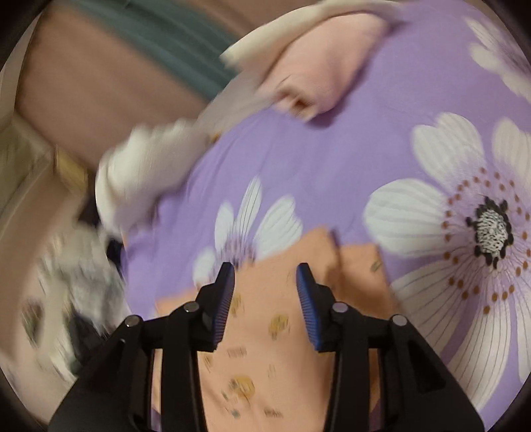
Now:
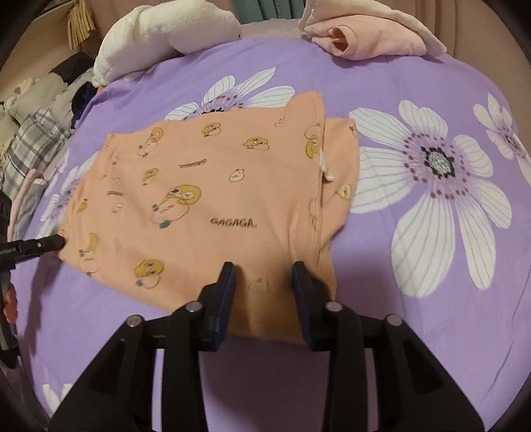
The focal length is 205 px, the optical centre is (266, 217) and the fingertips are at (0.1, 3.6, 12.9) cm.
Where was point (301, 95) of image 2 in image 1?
[307, 236]
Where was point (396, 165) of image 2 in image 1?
[438, 294]
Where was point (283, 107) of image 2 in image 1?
[293, 248]
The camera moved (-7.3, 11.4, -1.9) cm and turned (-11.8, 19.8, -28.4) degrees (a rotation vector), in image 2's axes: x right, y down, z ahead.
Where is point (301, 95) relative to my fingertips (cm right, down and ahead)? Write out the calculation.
Same point in image 1: (307, 236)
Lens distortion: too large to triangulate
Estimated depth ≈ 19.0 cm
Right of the camera ≈ 3.8 cm
Down from the camera ≈ -13.2 cm
Offset = (right, down, depth) − fingertips = (3.8, -13.2, 19.0) − (0.1, 3.6, 12.9) = (3.7, -16.8, 6.1) cm
Is that point where the fingertips would close? no
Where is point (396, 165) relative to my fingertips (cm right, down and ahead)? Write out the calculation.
Same point in image 1: (438, 294)
Lens distortion: too large to triangulate
Estimated depth ≈ 15.4 cm
Right of the camera ≈ 11.8 cm
Down from the camera ≈ -4.7 cm
Offset = (right, down, depth) − fingertips = (11.8, -4.7, 15.4) − (0.1, 3.6, 12.9) = (11.7, -8.3, 2.5) cm
Is that point where the fingertips would close? no
